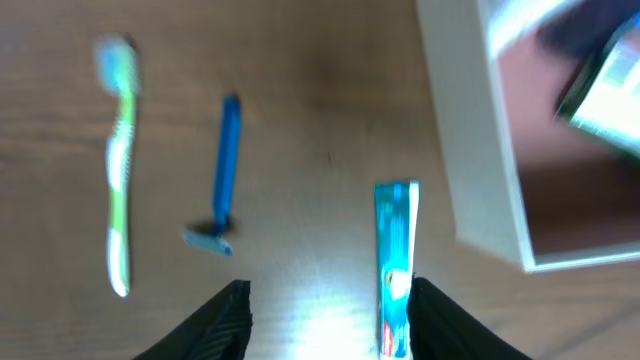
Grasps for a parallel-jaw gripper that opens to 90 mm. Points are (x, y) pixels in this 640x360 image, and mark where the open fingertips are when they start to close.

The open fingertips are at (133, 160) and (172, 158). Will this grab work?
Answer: No

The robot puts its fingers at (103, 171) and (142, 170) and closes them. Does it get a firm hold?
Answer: Yes

